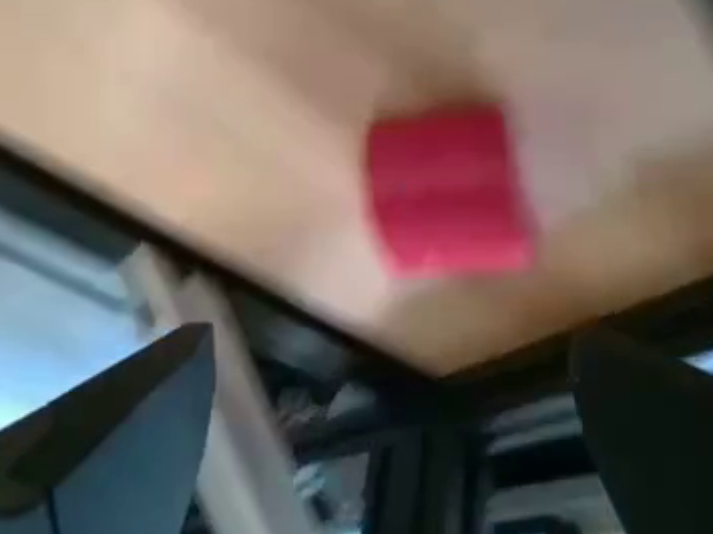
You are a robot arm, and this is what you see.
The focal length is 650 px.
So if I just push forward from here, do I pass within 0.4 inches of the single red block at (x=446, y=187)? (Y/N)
N.
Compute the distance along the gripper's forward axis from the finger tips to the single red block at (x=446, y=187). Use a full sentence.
Along the tool axis, the single red block at (x=446, y=187) sits beyond the tool tip by 2.8 centimetres.
